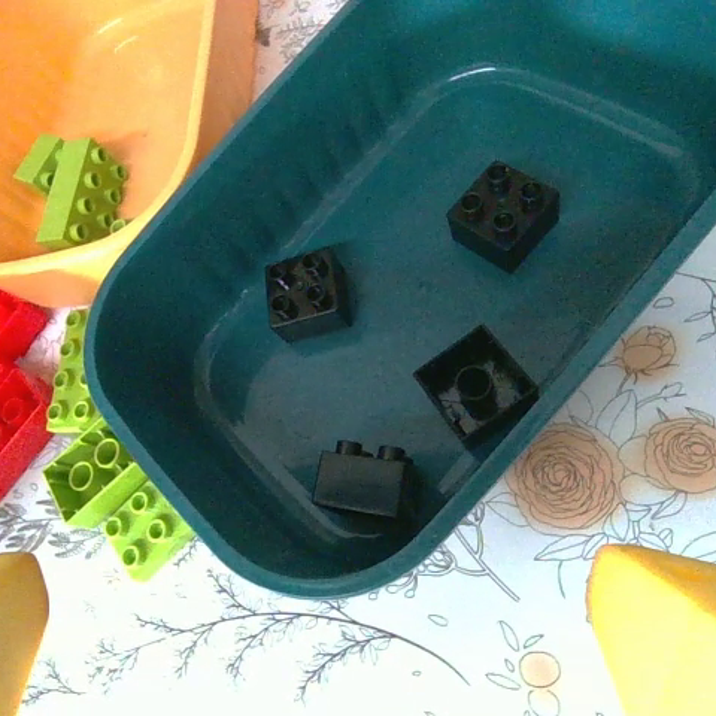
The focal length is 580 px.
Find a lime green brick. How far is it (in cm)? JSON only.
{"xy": [39, 167], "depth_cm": 32.6}
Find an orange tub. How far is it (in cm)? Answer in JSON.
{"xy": [148, 78], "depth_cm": 36.8}
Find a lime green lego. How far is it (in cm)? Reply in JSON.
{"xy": [148, 533], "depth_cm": 24.6}
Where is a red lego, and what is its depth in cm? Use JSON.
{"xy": [2, 321], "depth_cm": 31.2}
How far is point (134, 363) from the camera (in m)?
0.240
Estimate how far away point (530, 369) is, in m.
0.224
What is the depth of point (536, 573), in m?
0.202
